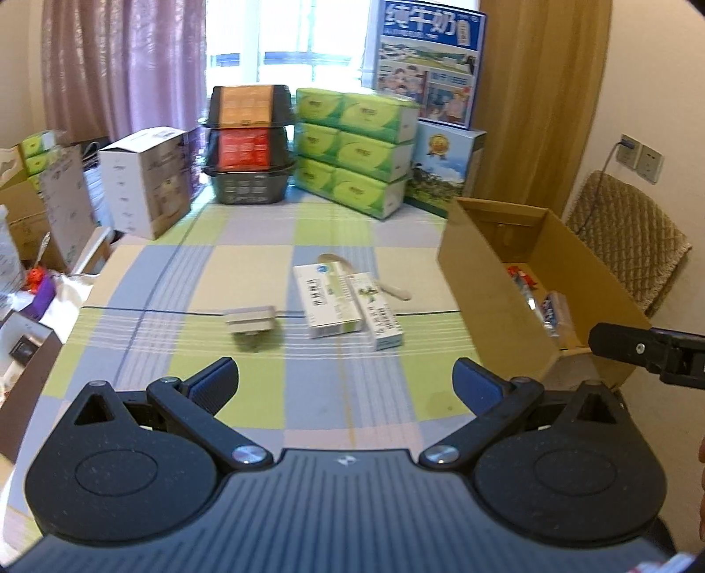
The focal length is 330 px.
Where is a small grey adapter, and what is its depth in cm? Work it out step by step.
Location: (251, 320)
Edge pixels: (225, 323), (276, 318)
Apparent size = sqrt((276 - 225)^2 + (323 - 318)^2) = 51 px
True size ≈ 6.2 cm
Depth = focal length * true size / apparent size = 330 * 6.2 / 51 = 40.1 cm
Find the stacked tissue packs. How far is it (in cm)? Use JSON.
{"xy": [357, 150], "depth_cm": 62.3}
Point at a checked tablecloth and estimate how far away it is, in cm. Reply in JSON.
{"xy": [247, 273], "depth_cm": 51.1}
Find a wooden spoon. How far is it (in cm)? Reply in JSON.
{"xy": [392, 289], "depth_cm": 50.3}
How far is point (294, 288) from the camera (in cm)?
49.5
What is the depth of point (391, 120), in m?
0.55
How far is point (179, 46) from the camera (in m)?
1.06
